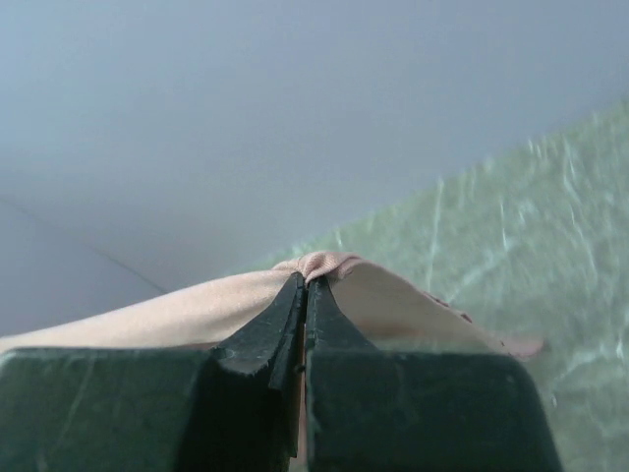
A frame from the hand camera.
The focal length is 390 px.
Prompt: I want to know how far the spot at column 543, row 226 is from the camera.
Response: 563 millimeters.

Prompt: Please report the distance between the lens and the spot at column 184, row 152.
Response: 730 millimeters.

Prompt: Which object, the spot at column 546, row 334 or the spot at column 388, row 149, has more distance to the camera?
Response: The spot at column 388, row 149.

